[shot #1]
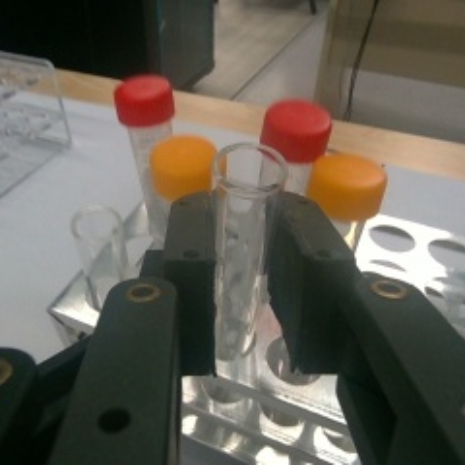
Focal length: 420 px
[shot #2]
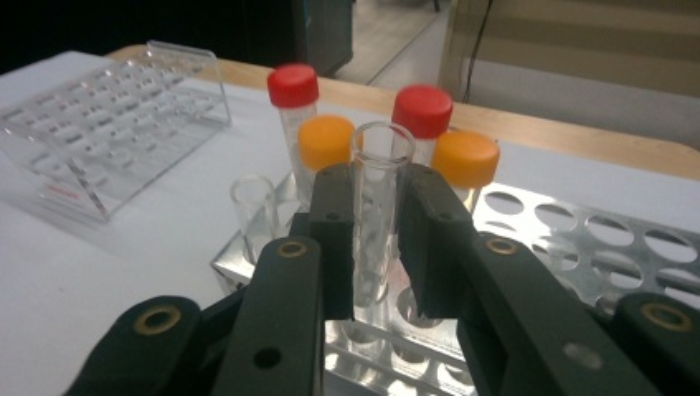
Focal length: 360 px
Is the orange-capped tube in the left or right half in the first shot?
right
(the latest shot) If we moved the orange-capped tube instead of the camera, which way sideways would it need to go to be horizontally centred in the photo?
left
